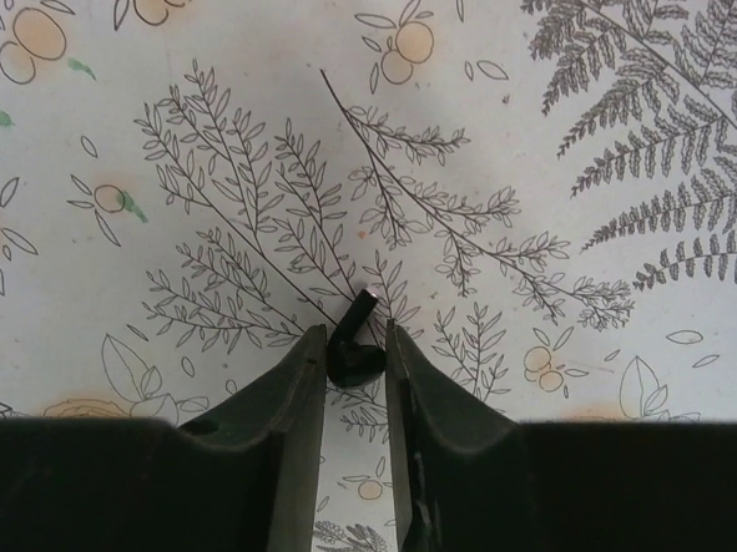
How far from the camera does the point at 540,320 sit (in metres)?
0.16

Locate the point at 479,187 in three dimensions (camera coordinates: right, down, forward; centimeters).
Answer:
(3.2, -2.5, 14.1)

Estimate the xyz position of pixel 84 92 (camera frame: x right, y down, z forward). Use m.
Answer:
(-0.075, -0.048, 0.126)

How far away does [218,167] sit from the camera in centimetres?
13.5

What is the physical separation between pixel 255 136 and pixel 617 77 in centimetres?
9.9

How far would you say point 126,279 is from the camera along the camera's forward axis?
145 mm

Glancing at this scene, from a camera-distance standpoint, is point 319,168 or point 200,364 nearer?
point 319,168

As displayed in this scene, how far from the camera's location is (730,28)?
0.422 ft

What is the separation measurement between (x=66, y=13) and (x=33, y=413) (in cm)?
12.4

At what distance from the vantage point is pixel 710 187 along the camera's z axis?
145 millimetres

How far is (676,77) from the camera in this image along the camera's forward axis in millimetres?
133

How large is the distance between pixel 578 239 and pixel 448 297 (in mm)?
43

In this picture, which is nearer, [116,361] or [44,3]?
[44,3]

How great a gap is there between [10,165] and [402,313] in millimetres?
119

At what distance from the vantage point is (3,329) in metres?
0.15

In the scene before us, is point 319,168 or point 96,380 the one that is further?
point 96,380

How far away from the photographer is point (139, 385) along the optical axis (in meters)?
0.16

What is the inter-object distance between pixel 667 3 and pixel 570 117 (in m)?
0.04

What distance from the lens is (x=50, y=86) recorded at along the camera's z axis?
125mm

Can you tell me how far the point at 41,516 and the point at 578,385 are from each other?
0.17 meters

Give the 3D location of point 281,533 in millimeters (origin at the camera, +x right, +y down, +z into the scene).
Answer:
(-14, 41, 77)
